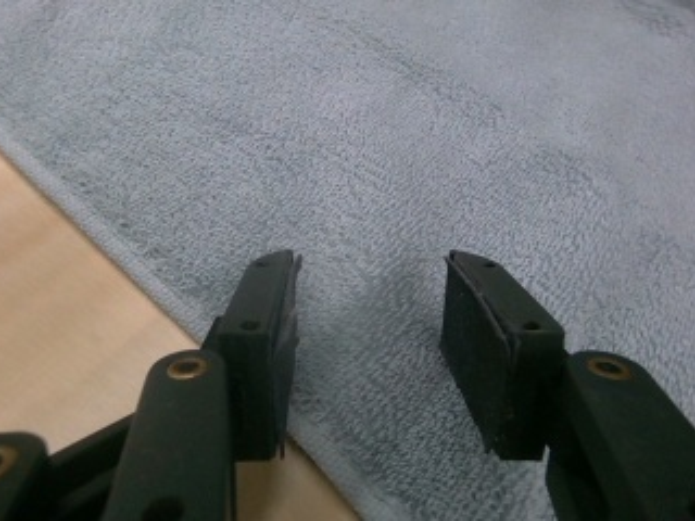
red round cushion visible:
no
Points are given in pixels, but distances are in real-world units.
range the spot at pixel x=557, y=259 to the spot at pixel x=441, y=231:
3.7 cm
